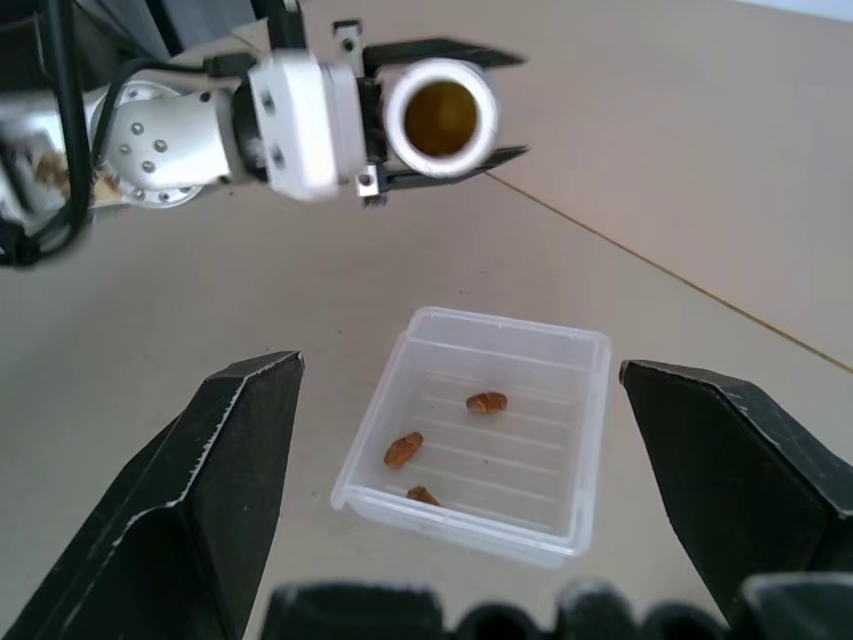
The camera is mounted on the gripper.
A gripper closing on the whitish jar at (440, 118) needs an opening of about 4.6 centimetres.
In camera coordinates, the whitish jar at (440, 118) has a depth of 21.3 centimetres.
